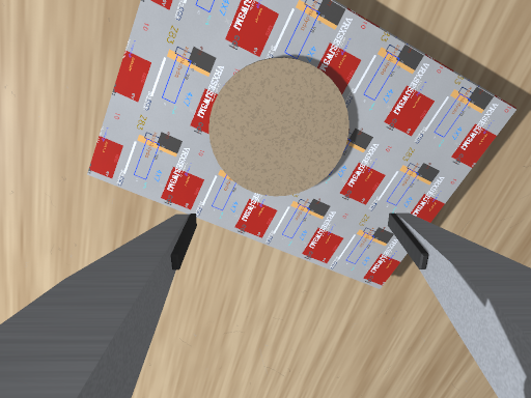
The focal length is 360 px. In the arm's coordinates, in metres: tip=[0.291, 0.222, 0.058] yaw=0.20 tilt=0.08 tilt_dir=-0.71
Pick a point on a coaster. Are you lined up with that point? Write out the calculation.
Coaster: at (278, 126)
Spot straight below the gripper: (273, 140)
Offset right in the image ~ 0.003 m
Offset up in the image ~ 0.009 m
Image right, in the arm's axes = (cos(yaw), sin(yaw)) = (cos(0.20), sin(0.20)) = (0.980, 0.199)
Image up, in the arm's axes = (-sin(yaw), cos(yaw)) = (-0.199, 0.980)
Move = offset right * image right + offset up * image up = 0.003 * (0.980, 0.199) + 0.009 * (-0.199, 0.980) = (0.001, 0.009) m
New position = tip + move = (0.291, 0.222) + (0.001, 0.009) = (0.292, 0.231) m
Distance to move = sqrt(0.001**2 + 0.009**2) = 0.009 m
Lined up (within 0.02 m)? 0.009 < 0.02, so yes
